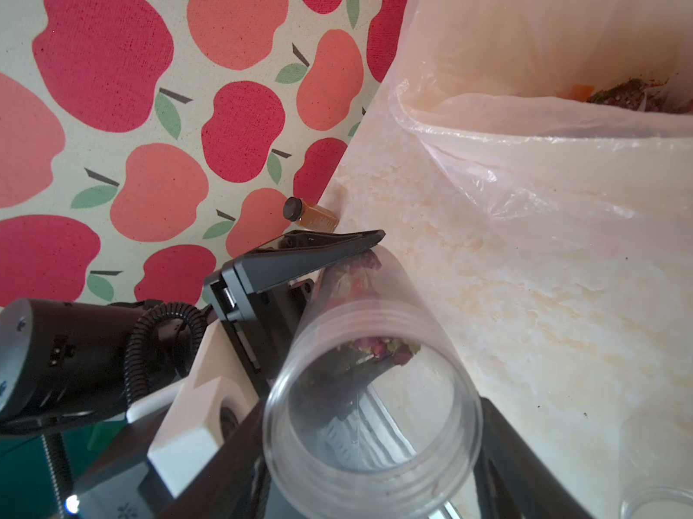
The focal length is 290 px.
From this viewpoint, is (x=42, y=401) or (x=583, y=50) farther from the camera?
(x=583, y=50)

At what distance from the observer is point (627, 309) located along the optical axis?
278mm

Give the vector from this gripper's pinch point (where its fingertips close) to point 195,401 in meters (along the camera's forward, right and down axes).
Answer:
(0.022, -0.066, 0.002)

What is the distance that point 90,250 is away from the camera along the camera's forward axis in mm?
566

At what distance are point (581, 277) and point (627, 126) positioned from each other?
0.871 ft

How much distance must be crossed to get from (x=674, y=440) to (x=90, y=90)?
0.798 meters

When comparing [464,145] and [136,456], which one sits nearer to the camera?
[136,456]

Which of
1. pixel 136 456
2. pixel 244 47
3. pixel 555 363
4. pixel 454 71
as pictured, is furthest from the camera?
pixel 244 47

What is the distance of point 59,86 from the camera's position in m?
0.435

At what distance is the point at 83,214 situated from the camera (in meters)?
0.531

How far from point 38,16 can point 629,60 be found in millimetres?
690

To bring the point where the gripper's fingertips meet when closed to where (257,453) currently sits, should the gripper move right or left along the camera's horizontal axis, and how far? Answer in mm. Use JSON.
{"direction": "left", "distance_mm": 33}

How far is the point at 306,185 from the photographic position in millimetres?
716

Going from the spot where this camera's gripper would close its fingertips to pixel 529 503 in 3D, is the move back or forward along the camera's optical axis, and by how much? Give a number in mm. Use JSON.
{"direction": "back", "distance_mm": 37}

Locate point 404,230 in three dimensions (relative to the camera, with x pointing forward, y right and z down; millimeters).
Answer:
(494, 103, -47)

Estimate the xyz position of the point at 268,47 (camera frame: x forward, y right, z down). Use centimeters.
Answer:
(52.5, -13.7, -35.6)

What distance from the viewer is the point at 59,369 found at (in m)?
0.143

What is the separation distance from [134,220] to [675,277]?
30.82 inches

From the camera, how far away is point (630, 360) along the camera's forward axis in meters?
0.271

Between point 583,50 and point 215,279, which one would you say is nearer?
point 215,279

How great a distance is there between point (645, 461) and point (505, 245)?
0.780 ft

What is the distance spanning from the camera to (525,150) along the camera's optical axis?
13.5 cm

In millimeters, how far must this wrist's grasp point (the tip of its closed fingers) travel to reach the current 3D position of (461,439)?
28

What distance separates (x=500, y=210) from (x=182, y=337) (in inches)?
8.11

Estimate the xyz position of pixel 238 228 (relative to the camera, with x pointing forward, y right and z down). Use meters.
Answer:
(0.686, -0.242, -0.069)

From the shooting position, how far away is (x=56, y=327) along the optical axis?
0.146 metres

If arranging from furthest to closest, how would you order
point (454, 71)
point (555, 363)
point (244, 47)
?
point (244, 47), point (555, 363), point (454, 71)
